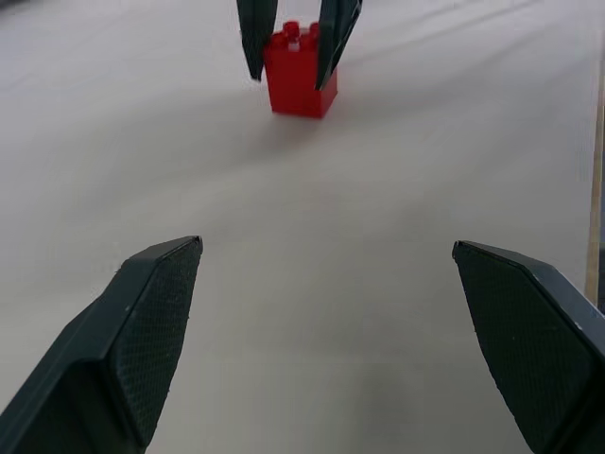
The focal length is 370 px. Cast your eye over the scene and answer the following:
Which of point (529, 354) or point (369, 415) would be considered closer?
point (529, 354)

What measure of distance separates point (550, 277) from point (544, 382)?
0.019 metres

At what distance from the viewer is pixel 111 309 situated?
0.062m

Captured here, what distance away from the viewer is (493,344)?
3.18 inches

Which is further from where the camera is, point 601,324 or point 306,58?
point 306,58

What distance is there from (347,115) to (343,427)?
16.8 centimetres

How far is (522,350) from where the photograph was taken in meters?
0.071

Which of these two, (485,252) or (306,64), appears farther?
(306,64)

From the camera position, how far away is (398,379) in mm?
101

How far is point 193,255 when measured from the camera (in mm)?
95

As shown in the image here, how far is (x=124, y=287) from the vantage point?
0.067 meters

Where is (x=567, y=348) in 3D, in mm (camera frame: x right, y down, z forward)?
(44, 20, 61)

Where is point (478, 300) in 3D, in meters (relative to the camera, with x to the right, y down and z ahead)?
(0.042, 0.017, 0.088)

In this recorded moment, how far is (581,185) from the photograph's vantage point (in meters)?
0.158

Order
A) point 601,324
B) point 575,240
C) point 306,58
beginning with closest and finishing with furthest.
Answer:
point 601,324 → point 575,240 → point 306,58

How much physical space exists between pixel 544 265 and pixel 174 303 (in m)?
0.077

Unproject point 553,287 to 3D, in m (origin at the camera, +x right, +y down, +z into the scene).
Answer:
(0.046, 0.011, 0.068)

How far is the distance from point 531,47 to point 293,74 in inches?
6.20

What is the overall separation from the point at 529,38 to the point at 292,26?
0.162 m

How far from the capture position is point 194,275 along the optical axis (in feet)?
0.318

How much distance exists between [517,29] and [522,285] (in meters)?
0.258

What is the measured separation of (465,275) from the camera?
0.095 metres

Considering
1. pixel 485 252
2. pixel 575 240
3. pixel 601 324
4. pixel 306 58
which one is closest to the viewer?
pixel 601 324
